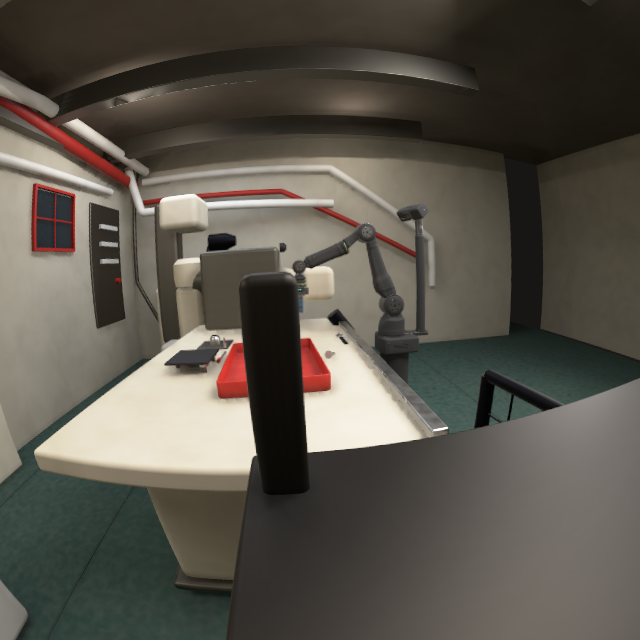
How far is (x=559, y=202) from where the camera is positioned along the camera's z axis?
4.344 meters

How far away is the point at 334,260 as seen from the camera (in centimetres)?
451.5

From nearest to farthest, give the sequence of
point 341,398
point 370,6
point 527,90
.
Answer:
point 341,398, point 370,6, point 527,90

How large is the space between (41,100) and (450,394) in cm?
465.0

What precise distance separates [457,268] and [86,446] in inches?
199.04

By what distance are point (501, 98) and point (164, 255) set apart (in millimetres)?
4203

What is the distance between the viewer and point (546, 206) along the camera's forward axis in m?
4.709

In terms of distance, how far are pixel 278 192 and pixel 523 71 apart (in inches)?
133.01

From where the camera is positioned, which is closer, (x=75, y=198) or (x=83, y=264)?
(x=75, y=198)

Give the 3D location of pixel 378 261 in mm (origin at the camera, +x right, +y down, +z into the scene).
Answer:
(313, -313, 1676)

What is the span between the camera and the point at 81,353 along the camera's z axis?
113.42 inches

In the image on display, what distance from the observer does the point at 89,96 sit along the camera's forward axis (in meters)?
1.798

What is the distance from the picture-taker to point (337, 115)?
10.962ft

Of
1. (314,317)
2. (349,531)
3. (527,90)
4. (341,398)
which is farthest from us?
(314,317)

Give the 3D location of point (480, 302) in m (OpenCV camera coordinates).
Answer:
(2.648, -0.289, 4.837)

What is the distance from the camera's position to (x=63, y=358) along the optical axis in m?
2.542

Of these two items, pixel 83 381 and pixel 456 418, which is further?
pixel 83 381

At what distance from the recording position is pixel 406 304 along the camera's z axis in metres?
4.722

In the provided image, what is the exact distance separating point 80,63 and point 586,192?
264.47 inches

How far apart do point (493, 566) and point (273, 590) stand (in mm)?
116

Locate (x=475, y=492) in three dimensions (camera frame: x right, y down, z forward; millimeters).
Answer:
(108, 119, 182)

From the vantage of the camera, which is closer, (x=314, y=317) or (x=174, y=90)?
(x=174, y=90)

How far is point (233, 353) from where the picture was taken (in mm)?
1460
